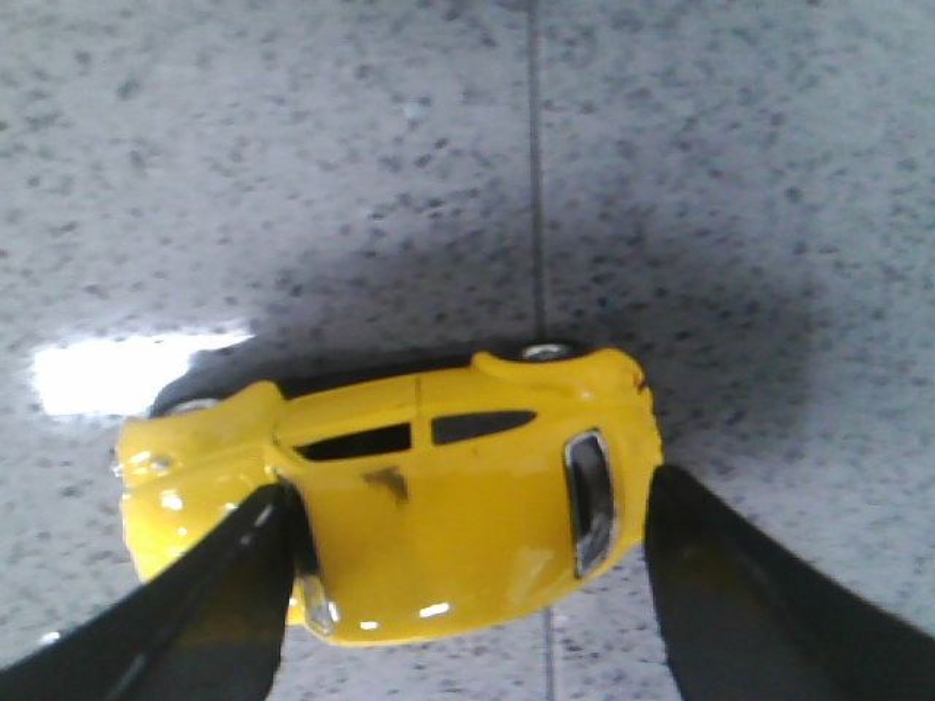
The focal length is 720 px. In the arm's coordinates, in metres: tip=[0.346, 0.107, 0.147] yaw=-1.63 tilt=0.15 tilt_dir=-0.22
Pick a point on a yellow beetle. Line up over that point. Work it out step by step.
Yellow beetle: at (472, 489)
Going straight down, the gripper lands at: (481, 531)
Error right in the picture ≈ -0.001 m
Error up in the picture ≈ 0.008 m
Picture right, in the arm's axes = (cos(yaw), sin(yaw)) = (cos(-1.63), sin(-1.63)) = (-0.059, -0.998)
Picture up, in the arm's axes = (-sin(yaw), cos(yaw)) = (0.998, -0.059)
Move = error right * picture right + error up * picture up = -0.001 * (-0.059, -0.998) + 0.008 * (0.998, -0.059) = (0.008, 0.001) m
Target = tip + move = (0.346, 0.107) + (0.008, 0.001) = (0.354, 0.108) m
Distance to move = sqrt(0.008^2 + 0.001^2) = 0.008 m
Lined up already (within 0.02 m)? 0.008 < 0.02, so yes
